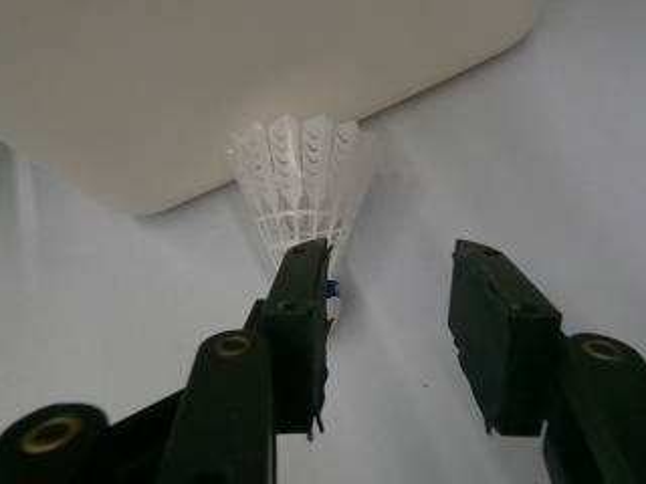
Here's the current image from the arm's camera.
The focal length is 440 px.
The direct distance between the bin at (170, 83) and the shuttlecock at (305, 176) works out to six centimetres.
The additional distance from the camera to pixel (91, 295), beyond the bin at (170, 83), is six centimetres.
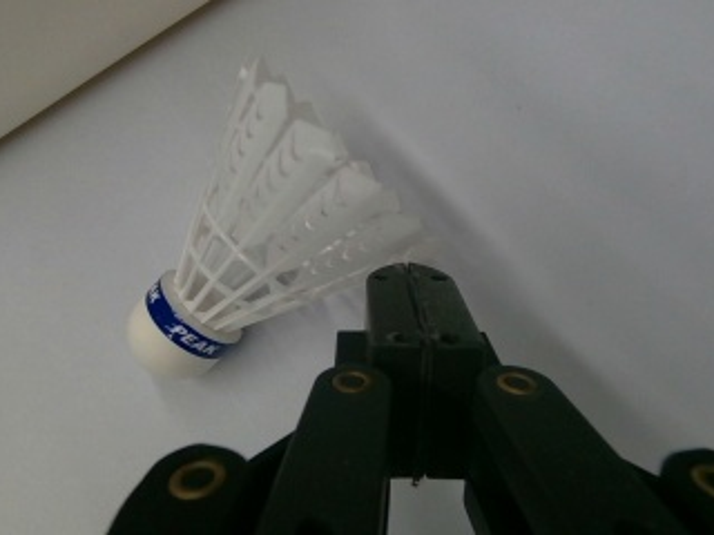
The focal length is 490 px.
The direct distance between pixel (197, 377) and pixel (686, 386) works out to twelve centimetres.
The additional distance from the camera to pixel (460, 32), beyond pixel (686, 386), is five centimetres.
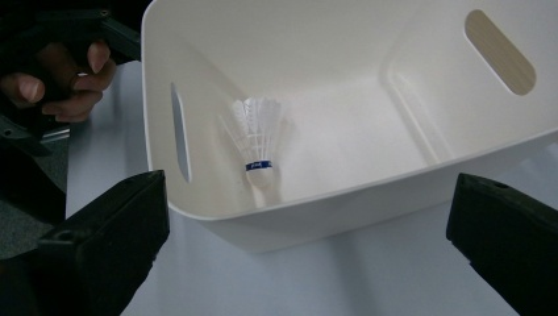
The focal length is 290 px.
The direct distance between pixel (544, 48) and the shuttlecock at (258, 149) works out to twenty-three centimetres.
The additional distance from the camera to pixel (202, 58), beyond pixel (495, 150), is twelve centimetres.
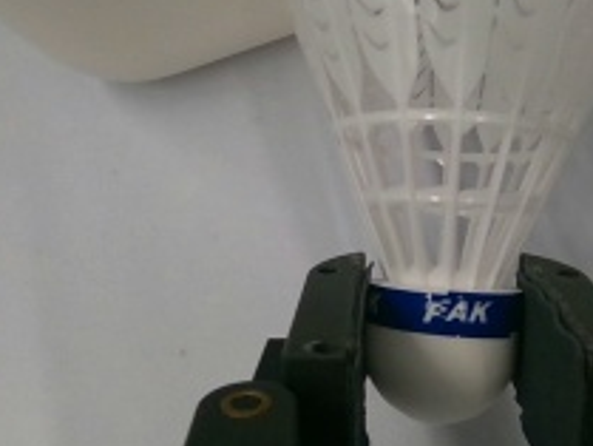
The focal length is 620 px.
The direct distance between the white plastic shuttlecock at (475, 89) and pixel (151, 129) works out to eleven centimetres.
